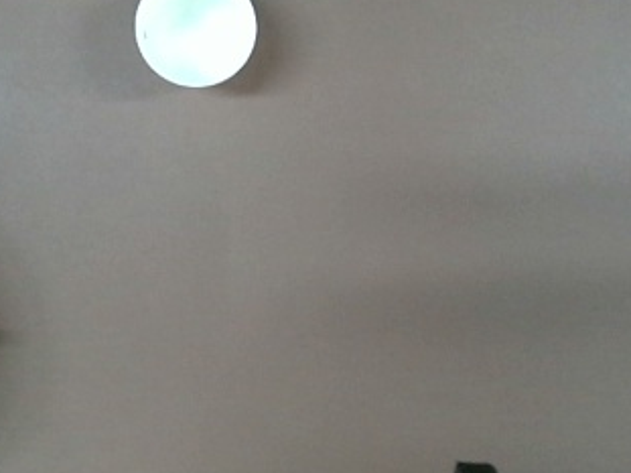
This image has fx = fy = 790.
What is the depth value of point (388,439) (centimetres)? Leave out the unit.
62.1
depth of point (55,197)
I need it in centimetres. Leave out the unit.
58.4
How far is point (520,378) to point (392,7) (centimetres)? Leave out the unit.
30.1
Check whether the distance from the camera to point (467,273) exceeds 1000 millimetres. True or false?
False.
